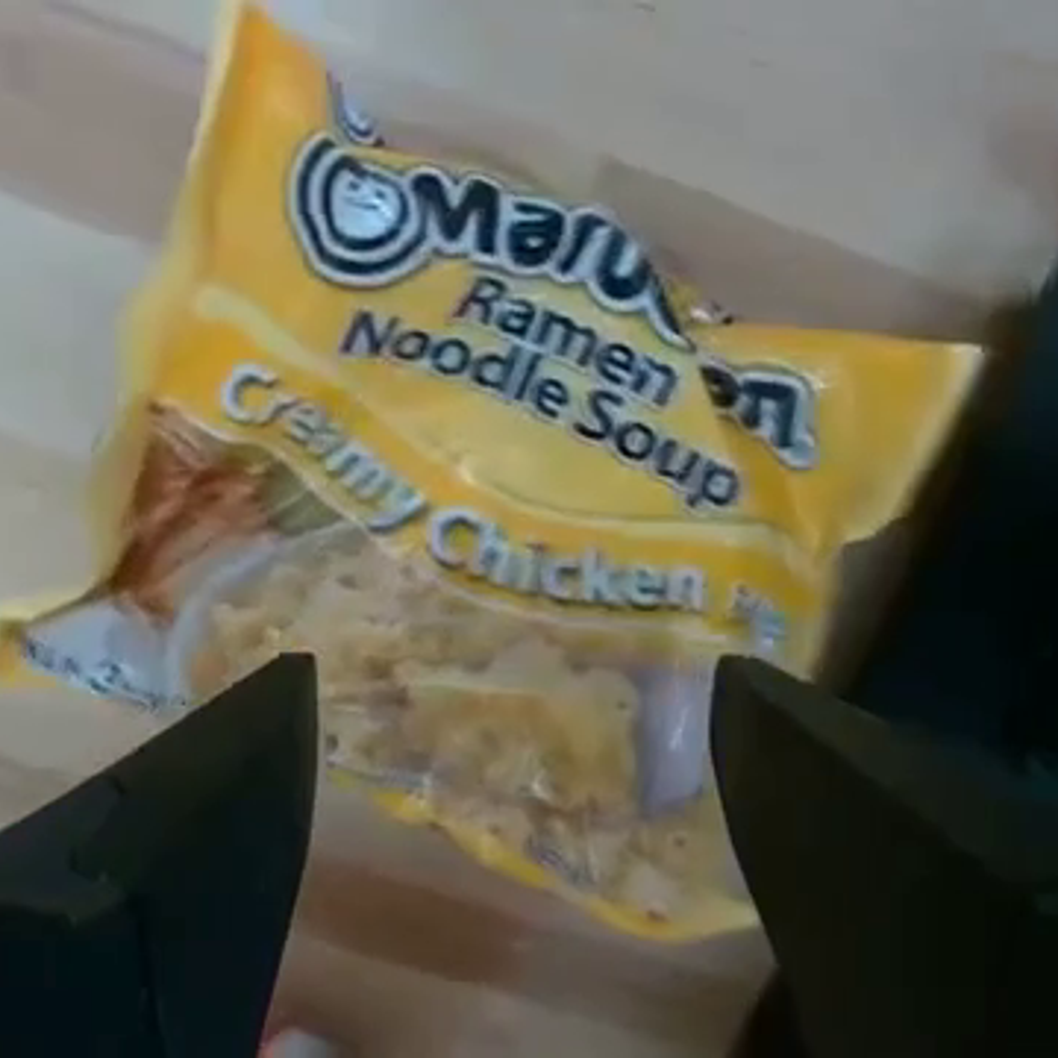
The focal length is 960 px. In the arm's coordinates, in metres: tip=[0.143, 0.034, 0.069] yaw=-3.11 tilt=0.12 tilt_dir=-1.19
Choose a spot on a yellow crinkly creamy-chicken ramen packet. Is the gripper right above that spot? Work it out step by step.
Yellow crinkly creamy-chicken ramen packet: at (442, 486)
Where the gripper would land: (519, 593)
Offset right in the picture ≈ -0.011 m
Offset up in the picture ≈ 0.017 m
Picture right, in the arm's axes = (cos(yaw), sin(yaw)) = (cos(-3.11), sin(-3.11)) = (-1.000, -0.032)
Picture up, in the arm's axes = (-sin(yaw), cos(yaw)) = (0.032, -1.000)
Move = offset right * picture right + offset up * picture up = -0.011 * (-1.000, -0.032) + 0.017 * (0.032, -1.000) = (0.012, -0.017) m
Target = tip + move = (0.143, 0.034) + (0.012, -0.017) = (0.155, 0.017) m
Length of the move = sqrt(0.012^2 + (-0.017)^2) = 0.021 m
Lined up (within 0.02 m)? 0.021 >= 0.02, so no
